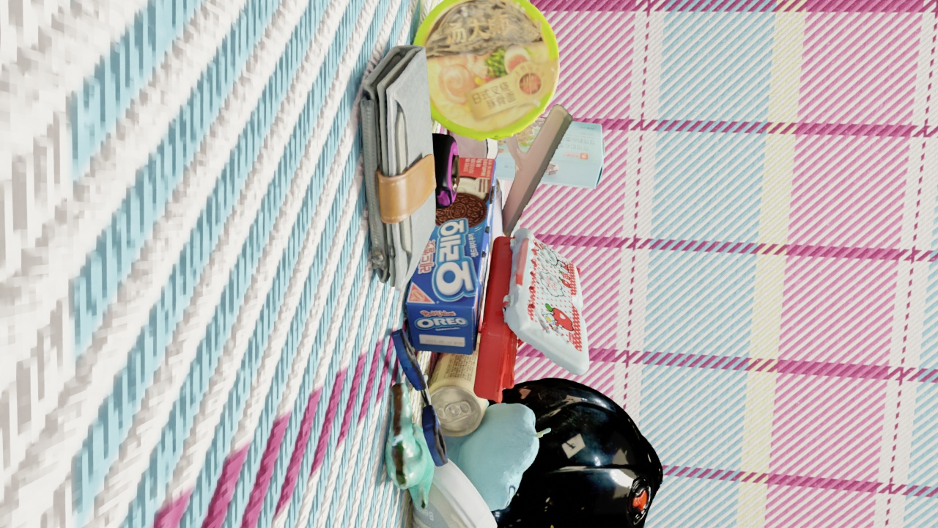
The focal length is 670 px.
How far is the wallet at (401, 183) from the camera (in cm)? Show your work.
Opposite edges: (390, 50), (404, 288)
Physical span ≈ 15.1 cm
Apparent span = √((404 − 390)² + (288 − 50)²) = 238 px
Distance = focal length × physical span ÷ apparent span = 670 × 15.1 ÷ 238 = 42.5 cm
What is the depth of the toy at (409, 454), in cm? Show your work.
Opposite edges: (391, 391), (428, 499)
Physical span ≈ 8.4 cm
Apparent span = √((428 − 391)² + (499 − 391)²) = 114 px
Distance = focal length × physical span ÷ apparent span = 670 × 8.4 ÷ 114 = 49.4 cm
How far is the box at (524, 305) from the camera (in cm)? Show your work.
Opposite edges: (522, 229), (500, 400)
Physical span ≈ 15.7 cm
Apparent span = √((522 − 500)² + (400 − 229)²) = 172 px
Distance = focal length × physical span ÷ apparent span = 670 × 15.7 ÷ 172 = 61.2 cm
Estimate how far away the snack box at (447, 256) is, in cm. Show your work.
Opposite edges: (477, 159), (435, 352)
Physical span ≈ 17.6 cm
Apparent span = √((477 − 435)² + (352 − 159)²) = 198 px
Distance = focal length × physical span ÷ apparent span = 670 × 17.6 ÷ 198 = 59.6 cm
